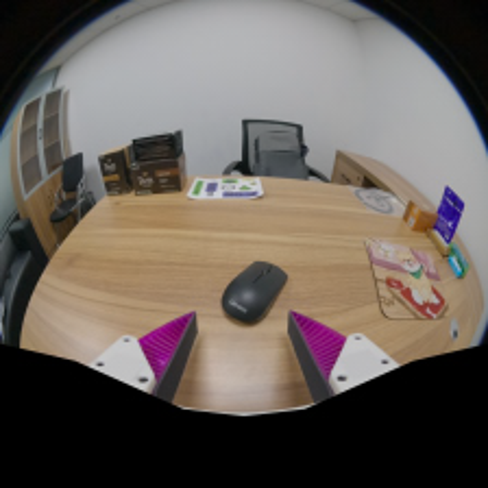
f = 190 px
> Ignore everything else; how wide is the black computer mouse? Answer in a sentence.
I'd say 5 centimeters.
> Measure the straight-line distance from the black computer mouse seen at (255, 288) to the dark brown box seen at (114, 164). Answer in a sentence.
It comes to 53 centimeters.
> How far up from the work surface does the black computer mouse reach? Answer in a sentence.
I'd say 3 centimeters.
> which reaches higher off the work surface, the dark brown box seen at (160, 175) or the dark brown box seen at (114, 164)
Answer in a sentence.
The dark brown box seen at (114, 164) is taller.
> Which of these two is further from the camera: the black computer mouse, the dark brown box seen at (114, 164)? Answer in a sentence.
The dark brown box is further away.
